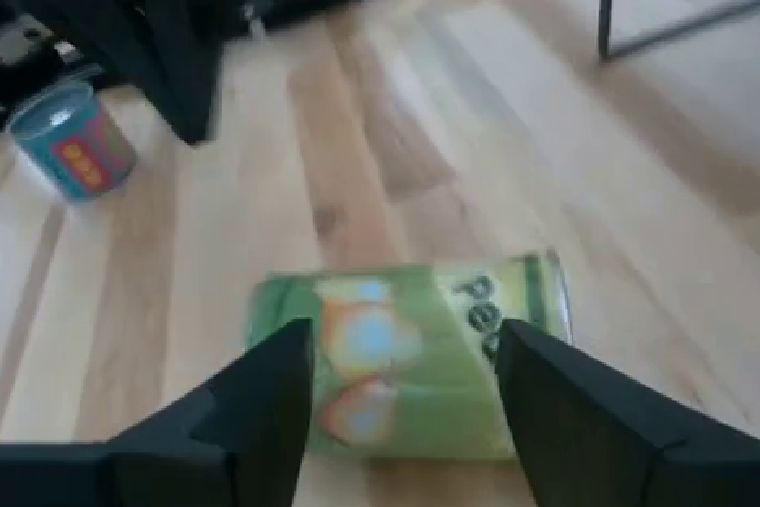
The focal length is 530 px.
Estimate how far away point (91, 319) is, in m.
0.302
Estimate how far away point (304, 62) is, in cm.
44.4
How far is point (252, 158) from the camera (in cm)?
36.9
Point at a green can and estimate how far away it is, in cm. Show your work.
Pixel: (408, 317)
Endpoints: (403, 267), (420, 456)
Size in pixels = √((420 - 403)² + (456 - 267)²) = 190 px
Actual size ≈ 6.2 cm
Depth = focal length · actual size / size in pixels = 530 · 6.2 / 190 = 17.3 cm
